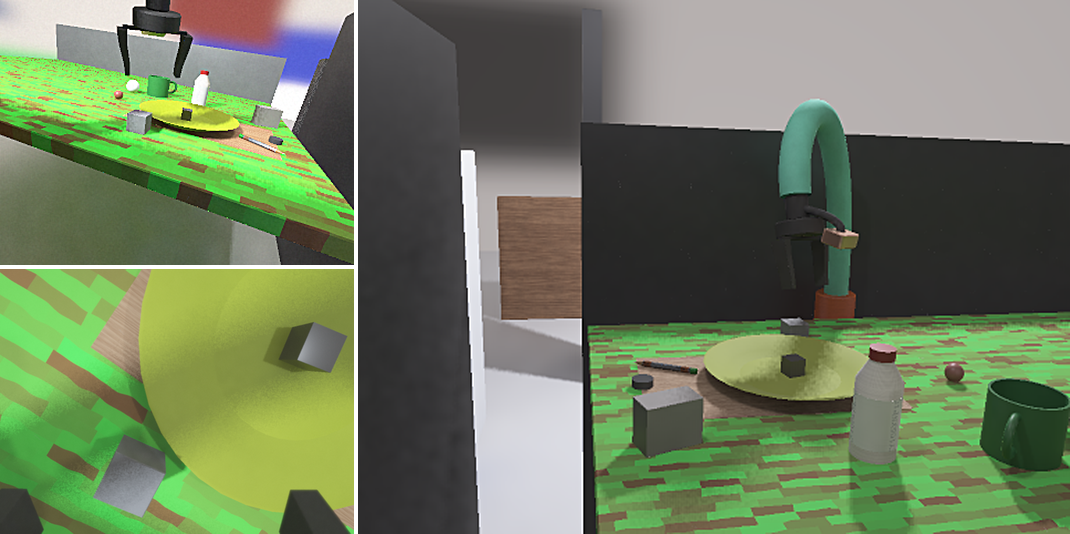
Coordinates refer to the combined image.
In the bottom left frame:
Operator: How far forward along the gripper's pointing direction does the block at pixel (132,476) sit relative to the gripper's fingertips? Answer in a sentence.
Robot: The approach depth from the fingertips to the block at pixel (132,476) is about 6.2 cm.
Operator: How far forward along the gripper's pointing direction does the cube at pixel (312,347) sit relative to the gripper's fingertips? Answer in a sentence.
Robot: The approach depth from the fingertips to the cube at pixel (312,347) is about 10.4 cm.
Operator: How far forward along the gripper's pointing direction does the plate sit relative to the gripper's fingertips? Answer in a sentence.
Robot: The approach depth from the fingertips to the plate is about 11.9 cm.
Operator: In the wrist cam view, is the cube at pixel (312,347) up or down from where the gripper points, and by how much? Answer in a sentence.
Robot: The up/down offset of the cube at pixel (312,347) from the tool axis, in the end effector's frame, is 3.6 cm up.
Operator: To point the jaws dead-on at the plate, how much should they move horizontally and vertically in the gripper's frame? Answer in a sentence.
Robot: The planar move that aligns the end effector with the plate is 5.8 cm to the right and 0.2 cm up.
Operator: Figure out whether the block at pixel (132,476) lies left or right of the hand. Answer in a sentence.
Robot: The side of the gripper that the block at pixel (132,476) is on is the left.
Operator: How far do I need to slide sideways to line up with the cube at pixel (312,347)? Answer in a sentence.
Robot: The horizontal offset in the image from the tool tip to the cube at pixel (312,347) is 9.8 cm to the right.
